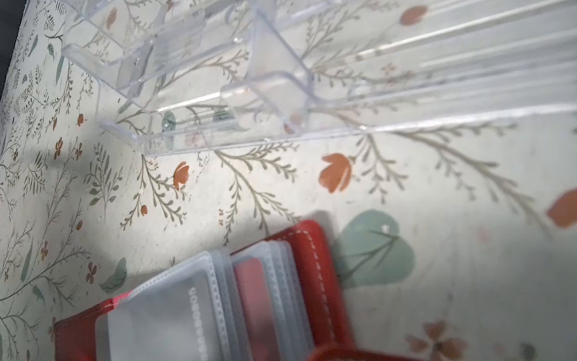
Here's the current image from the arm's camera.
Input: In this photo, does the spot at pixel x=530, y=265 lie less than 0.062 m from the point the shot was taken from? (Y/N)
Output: N
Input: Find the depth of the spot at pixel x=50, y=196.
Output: I'd say 25.5 cm.
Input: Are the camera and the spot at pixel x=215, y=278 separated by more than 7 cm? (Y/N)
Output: Y
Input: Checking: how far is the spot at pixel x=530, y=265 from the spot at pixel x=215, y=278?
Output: It's about 7.1 cm.
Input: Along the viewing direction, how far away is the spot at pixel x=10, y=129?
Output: It's roughly 37.0 cm from the lens.
